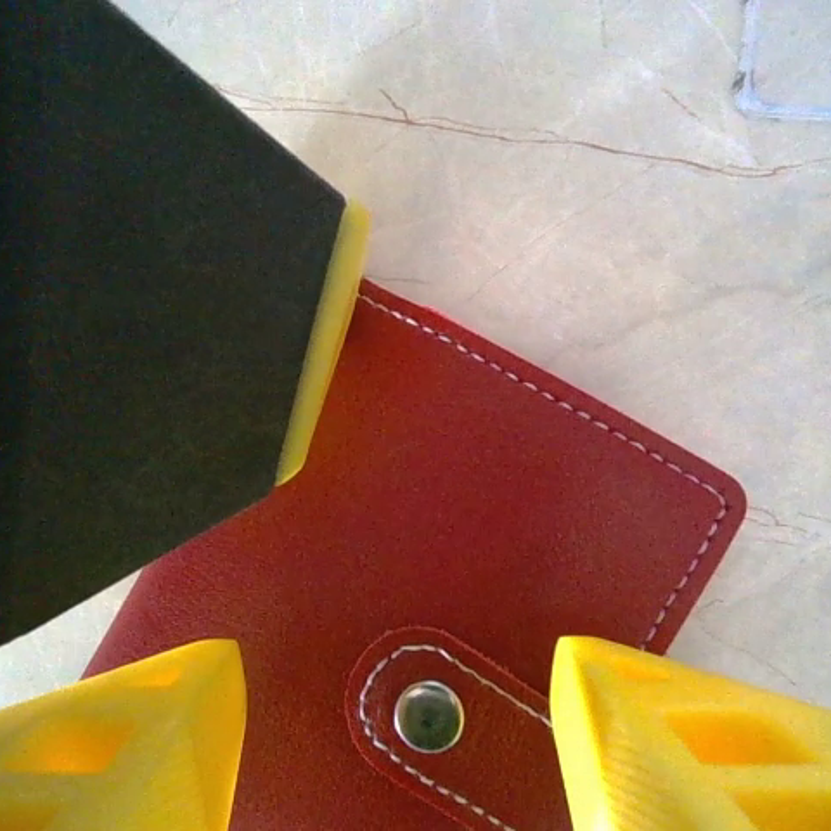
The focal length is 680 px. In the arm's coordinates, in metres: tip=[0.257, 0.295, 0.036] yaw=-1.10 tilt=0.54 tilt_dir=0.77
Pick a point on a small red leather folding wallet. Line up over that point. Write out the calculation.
Small red leather folding wallet: pixel (497, 520)
Where the gripper would land: (407, 651)
Gap right in the image ≈ 0.014 m
Gap up in the image ≈ 0.020 m
Image right, in the arm's axes = (cos(yaw), sin(yaw)) = (cos(-1.10), sin(-1.10)) = (0.454, -0.891)
Image up, in the arm's axes = (-sin(yaw), cos(yaw)) = (0.891, 0.454)
Move = gap right · image right + gap up · image up = 0.014 · (0.454, -0.891) + 0.020 · (0.891, 0.454) = (0.024, -0.003) m
Goal = tip + move = (0.257, 0.295) + (0.024, -0.003) = (0.281, 0.292) m
Length of the move = √(0.024² + (-0.003)²) = 0.024 m
Lined up before the move (within 0.02 m)? 0.024 ≥ 0.02, so no
